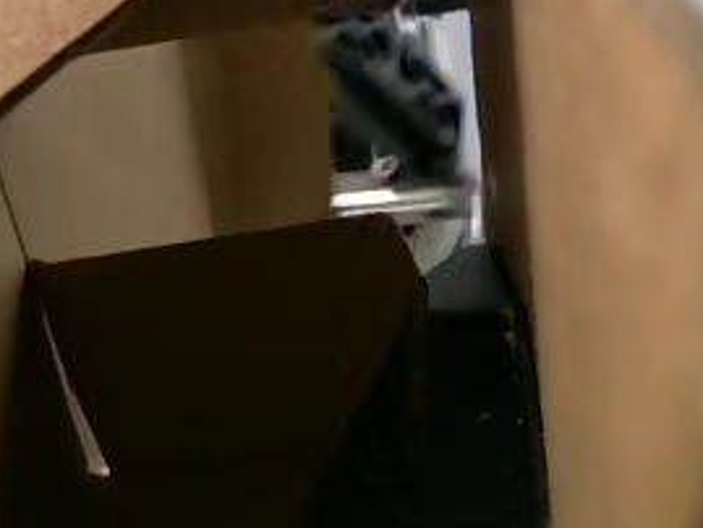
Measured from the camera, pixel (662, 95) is 5.6 centimetres away.
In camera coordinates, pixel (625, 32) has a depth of 6.0 centimetres.
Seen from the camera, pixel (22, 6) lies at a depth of 5.2 centimetres.
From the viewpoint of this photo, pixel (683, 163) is 5.4 centimetres away.
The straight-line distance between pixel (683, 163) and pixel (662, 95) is 0.4 centimetres.
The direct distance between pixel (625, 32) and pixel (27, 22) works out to 3.3 centimetres.
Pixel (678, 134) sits 5.5 centimetres from the camera.
